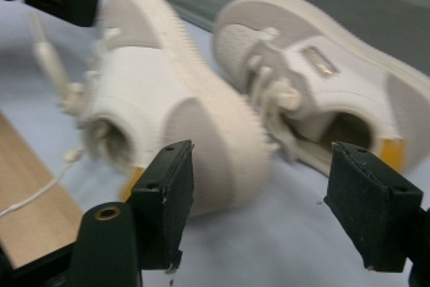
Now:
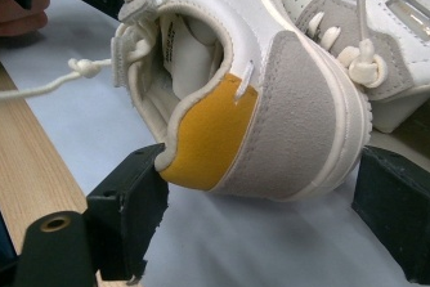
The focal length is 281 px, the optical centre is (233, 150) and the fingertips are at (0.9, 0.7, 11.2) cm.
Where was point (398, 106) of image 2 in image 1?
[316, 123]
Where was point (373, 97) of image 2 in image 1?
[295, 117]
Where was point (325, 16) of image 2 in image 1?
[261, 58]
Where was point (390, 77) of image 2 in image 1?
[304, 103]
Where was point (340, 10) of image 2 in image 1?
[271, 55]
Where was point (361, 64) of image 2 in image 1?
[283, 94]
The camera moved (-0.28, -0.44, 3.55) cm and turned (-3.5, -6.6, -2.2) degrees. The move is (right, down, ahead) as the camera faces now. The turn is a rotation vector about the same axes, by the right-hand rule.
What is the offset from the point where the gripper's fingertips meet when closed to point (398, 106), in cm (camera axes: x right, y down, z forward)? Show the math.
Match in image 1: (316, 123)
Lens distortion: small
Corrected for the turn = (316, 123) rotated by (3.5, 6.6, 2.2) degrees = (355, 108)
Shift in x = 355 - 398 = -43 px
Pixels from centre = 355 - 233 = 122 px
Depth = (focal length × move right - pixels from centre × move ahead) / shift = (281 × (-0.28) - 122 × 3.55) / (-43) = (-78.68 - 433.1) / (-43) = -511.78 / (-43) = 11.9 cm
Right of the camera = (x - centre x) × depth / focal length = (398 - 233) × 11.9 / 281 = 7.0 cm
Down from the camera = (y - centre y) × depth / focal length = (106 - 150) × 11.9 / 281 = -1.9 cm
From the fingertips = (right, down, depth) - fingertips = (7.0, -1.9, 11.9) - (0.9, 0.7, 11.2) = (6.1, -2.6, 0.7) cm
Is that point where the fingertips would close? no
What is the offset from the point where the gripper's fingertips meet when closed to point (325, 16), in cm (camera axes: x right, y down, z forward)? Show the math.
Match in image 1: (261, 58)
Lens distortion: small
Corrected for the turn = (261, 58) rotated by (3.5, 6.6, 2.2) degrees = (299, 38)
Shift in x = 299 - 325 = -26 px
Pixels from centre = 299 - 233 = 66 px
Depth = (focal length × move right - pixels from centre × move ahead) / shift = (281 × (-0.28) - 66 × 3.55) / (-26) = (-78.68 - 234.3) / (-26) = -312.98 / (-26) = 12.0 cm
Right of the camera = (x - centre x) × depth / focal length = (325 - 233) × 12.0 / 281 = 3.9 cm
Down from the camera = (y - centre y) × depth / focal length = (16 - 150) × 12.0 / 281 = -5.7 cm
From the fingertips = (right, down, depth) - fingertips = (3.9, -5.7, 12.0) - (0.9, 0.7, 11.2) = (3.0, -6.4, 0.8) cm
Is that point where the fingertips would close? no
